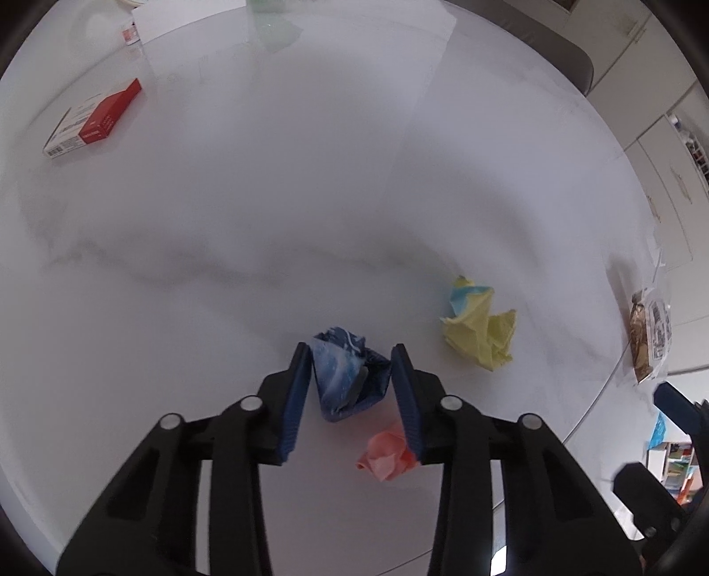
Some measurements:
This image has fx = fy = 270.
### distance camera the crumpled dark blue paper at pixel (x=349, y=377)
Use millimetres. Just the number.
106

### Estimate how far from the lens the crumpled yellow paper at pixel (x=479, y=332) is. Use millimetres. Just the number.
121

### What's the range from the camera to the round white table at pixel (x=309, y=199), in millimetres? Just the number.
146

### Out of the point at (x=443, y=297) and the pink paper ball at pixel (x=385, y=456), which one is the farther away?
point at (x=443, y=297)

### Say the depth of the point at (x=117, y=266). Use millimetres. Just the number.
122

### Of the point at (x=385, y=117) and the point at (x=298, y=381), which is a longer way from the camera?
point at (x=385, y=117)

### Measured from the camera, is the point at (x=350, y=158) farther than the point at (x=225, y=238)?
Yes

